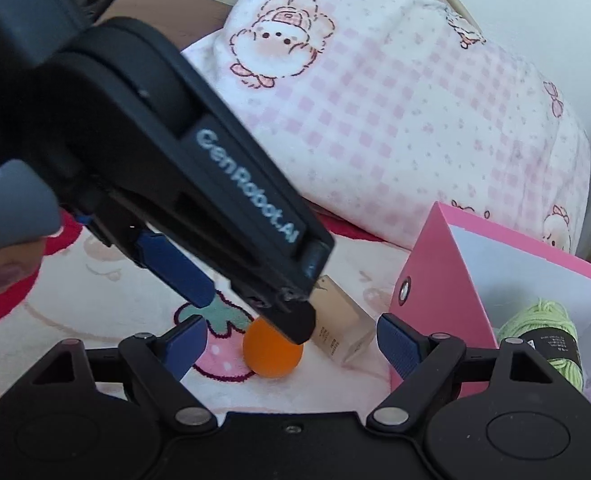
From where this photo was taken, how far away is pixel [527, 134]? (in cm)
38.3 centimetres
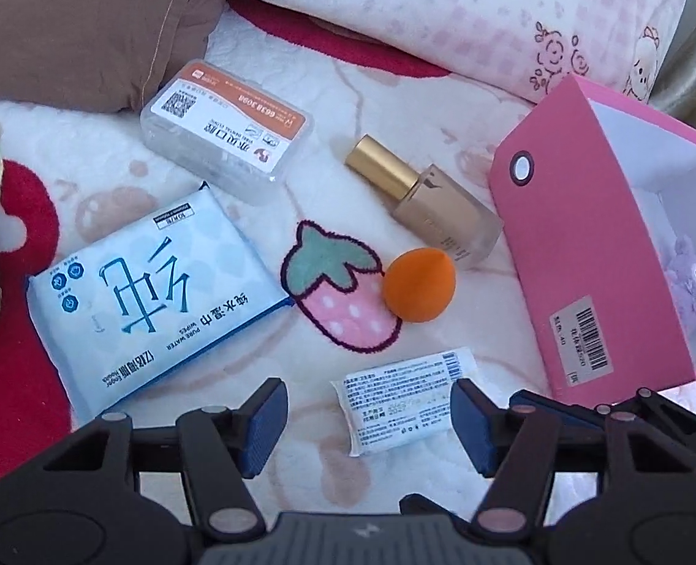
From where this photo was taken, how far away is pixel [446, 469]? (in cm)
23.5 centimetres
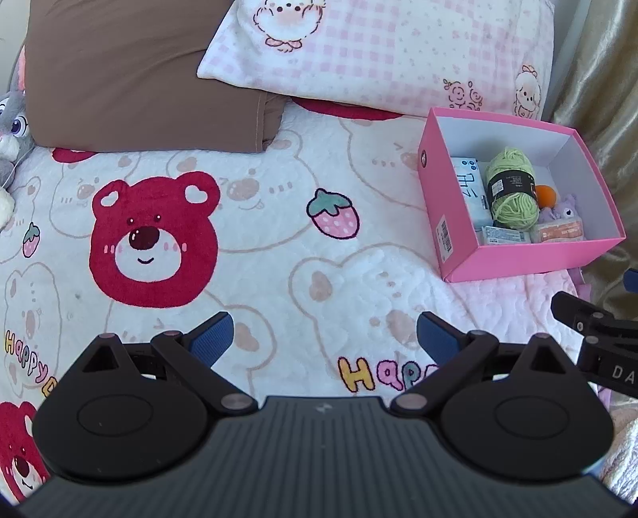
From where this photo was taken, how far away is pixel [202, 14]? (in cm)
34.4 centimetres
